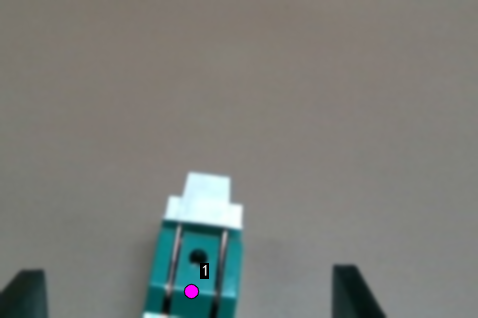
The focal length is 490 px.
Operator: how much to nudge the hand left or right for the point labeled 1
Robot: left by 0.3 centimeters
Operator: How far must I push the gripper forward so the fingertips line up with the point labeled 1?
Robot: 4.6 centimeters
